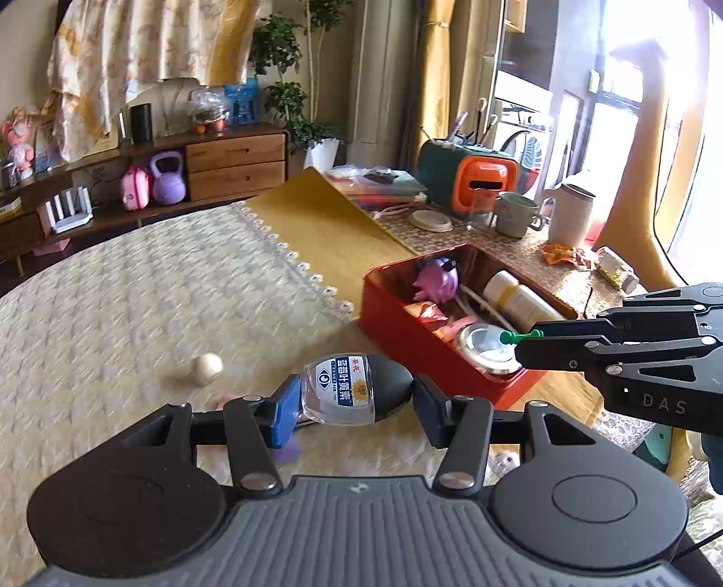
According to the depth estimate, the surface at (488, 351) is 30.2cm from the camera.
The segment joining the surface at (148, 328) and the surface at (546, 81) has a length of 258.1cm.
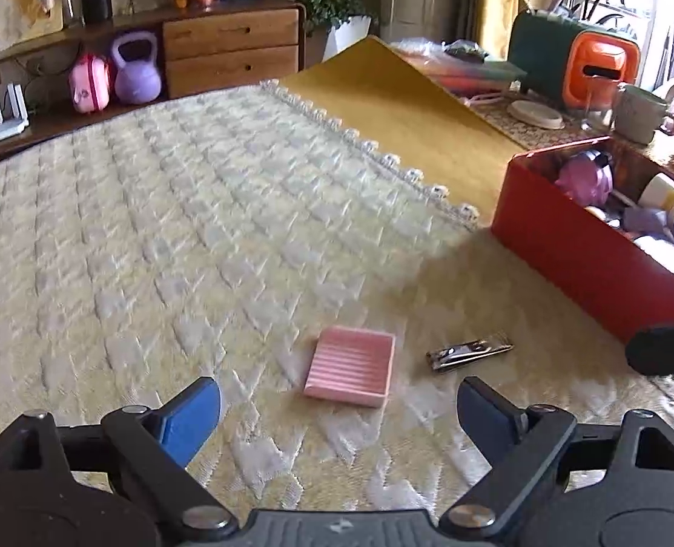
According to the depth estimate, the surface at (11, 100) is 131.7cm from the camera.
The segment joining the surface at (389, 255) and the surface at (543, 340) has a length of 12.1cm.
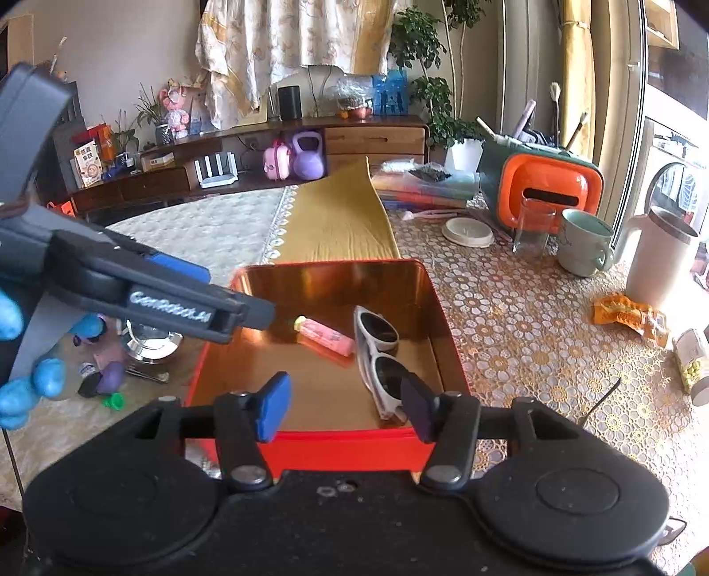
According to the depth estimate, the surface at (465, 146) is 147.3cm from the camera.
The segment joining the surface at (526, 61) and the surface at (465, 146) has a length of 58.0cm.
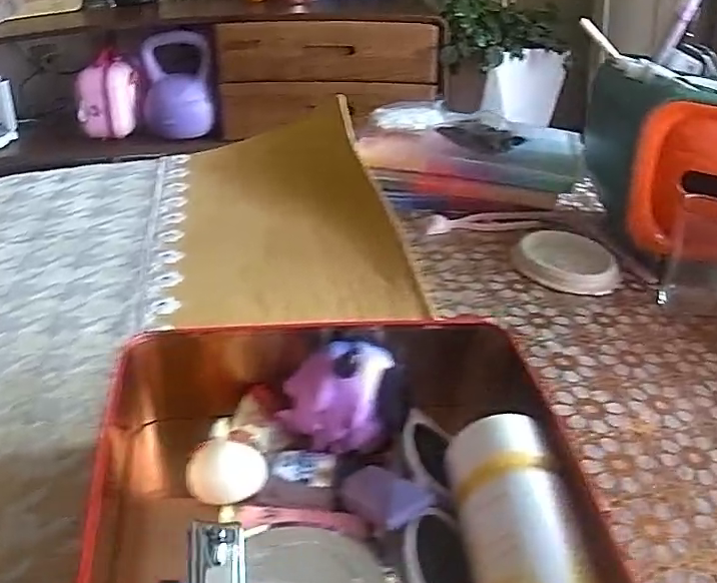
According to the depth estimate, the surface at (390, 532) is 27.5cm from the camera.
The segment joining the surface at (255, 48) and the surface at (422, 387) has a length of 144.2cm.
